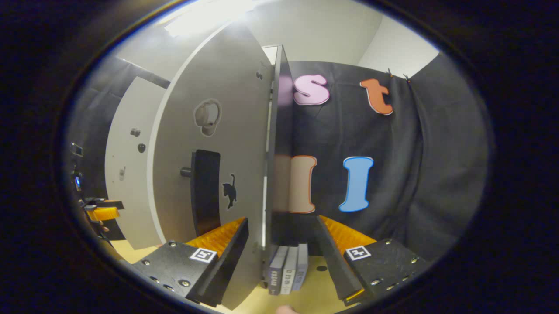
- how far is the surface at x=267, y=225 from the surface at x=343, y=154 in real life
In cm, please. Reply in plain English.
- The straight-line distance between the surface at x=343, y=154 and the surface at x=267, y=225 is 49 centimeters.
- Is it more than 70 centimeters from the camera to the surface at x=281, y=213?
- No
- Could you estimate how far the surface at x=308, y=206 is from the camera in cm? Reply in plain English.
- The surface at x=308, y=206 lies at roughly 63 centimeters from the camera.
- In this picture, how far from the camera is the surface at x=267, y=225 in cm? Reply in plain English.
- The photo places the surface at x=267, y=225 at a depth of 31 centimeters.
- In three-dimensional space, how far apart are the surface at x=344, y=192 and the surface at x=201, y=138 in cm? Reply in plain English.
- The straight-line distance between the surface at x=344, y=192 and the surface at x=201, y=138 is 64 centimeters.
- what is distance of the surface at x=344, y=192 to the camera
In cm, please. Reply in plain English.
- The range from the camera to the surface at x=344, y=192 is 60 centimeters.
